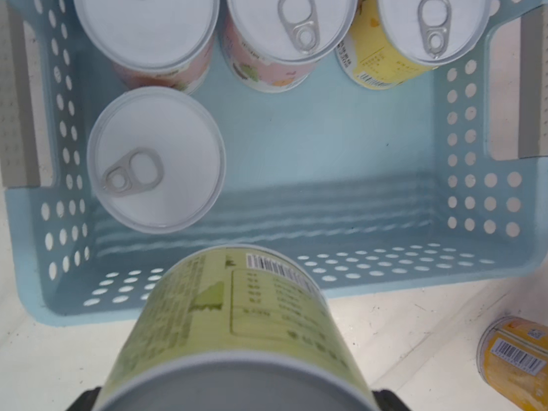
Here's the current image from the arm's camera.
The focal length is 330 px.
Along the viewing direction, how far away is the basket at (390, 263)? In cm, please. ~22.4 centimetres
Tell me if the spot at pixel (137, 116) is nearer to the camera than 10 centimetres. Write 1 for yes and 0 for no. 0
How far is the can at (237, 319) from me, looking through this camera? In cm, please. ~7.2 centimetres
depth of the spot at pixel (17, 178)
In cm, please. ~14.5 centimetres
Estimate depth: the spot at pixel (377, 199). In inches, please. ~11.0 inches
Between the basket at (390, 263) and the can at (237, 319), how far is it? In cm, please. ~17.3 centimetres
